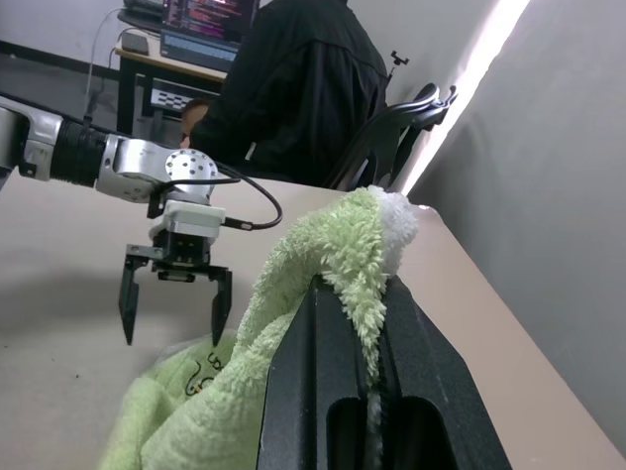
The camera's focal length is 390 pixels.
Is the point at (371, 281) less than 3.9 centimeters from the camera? No
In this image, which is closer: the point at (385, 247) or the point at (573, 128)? The point at (385, 247)
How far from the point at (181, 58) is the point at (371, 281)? Around 125.0 centimeters
